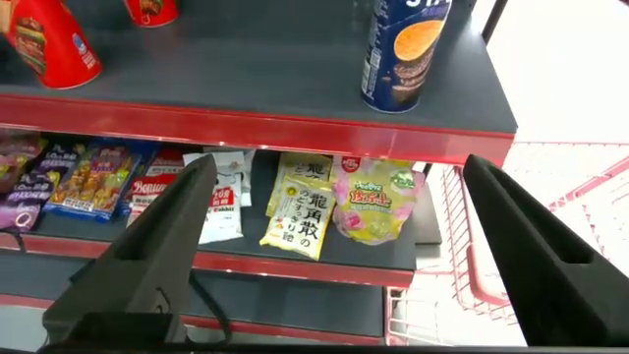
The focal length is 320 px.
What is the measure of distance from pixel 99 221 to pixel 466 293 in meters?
0.766

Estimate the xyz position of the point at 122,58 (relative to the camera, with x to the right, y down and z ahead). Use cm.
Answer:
(-24.0, -15.0, 40.6)

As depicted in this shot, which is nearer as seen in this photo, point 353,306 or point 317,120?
point 317,120

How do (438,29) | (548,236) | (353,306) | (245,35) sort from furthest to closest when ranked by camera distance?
(353,306), (245,35), (438,29), (548,236)

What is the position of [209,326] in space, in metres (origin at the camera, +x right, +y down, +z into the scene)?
(-0.321, 0.475, 1.015)

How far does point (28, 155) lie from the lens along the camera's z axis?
83.0 centimetres

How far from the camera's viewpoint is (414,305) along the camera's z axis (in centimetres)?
110.8

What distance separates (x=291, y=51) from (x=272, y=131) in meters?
0.133

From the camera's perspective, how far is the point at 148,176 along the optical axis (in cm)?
78.0

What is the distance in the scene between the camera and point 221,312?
0.995 meters

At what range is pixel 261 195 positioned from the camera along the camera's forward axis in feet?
2.539

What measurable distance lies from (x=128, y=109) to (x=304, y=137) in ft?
0.650

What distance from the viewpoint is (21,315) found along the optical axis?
111.6 cm

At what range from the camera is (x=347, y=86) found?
14.64 inches

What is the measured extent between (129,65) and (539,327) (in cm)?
45.9

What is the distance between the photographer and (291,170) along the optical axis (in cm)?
79.3

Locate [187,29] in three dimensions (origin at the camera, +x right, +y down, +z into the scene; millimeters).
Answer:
(-177, -210, 457)

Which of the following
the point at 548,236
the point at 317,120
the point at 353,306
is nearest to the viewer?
the point at 548,236

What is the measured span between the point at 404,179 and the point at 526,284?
51.3cm

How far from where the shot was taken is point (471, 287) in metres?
0.455

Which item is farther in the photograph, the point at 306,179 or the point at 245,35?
the point at 306,179

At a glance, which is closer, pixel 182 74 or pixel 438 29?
pixel 438 29

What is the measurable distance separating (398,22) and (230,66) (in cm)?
21.7
